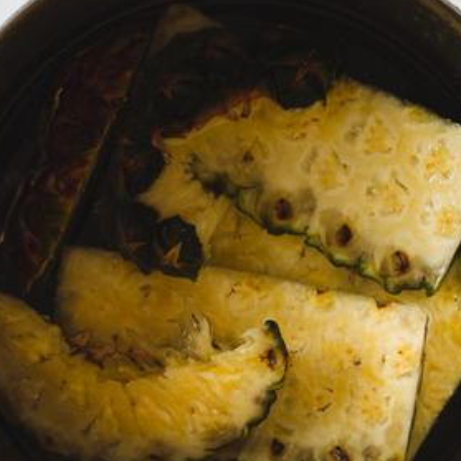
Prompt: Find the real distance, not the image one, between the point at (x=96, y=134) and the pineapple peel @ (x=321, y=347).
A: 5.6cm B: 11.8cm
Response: B

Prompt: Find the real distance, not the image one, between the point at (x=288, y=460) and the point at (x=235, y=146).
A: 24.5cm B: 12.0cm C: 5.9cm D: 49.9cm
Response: B

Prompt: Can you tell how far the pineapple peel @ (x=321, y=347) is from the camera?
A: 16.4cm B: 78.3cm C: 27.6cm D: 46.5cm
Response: D

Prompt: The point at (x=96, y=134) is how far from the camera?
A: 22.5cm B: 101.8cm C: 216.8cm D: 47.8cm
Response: D

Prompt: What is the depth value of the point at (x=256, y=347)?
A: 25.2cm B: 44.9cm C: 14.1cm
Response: B

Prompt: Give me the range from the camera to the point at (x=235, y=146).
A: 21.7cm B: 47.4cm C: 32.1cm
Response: B

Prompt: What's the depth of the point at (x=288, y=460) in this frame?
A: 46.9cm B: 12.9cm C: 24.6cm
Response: A

